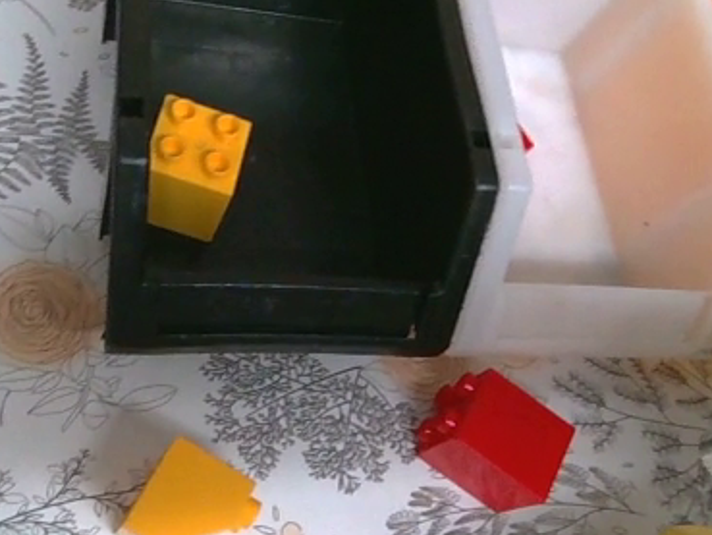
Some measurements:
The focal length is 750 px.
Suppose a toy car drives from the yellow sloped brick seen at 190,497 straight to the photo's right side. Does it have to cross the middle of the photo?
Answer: Yes
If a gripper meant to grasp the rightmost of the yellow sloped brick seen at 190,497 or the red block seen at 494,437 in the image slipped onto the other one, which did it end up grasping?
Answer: The yellow sloped brick
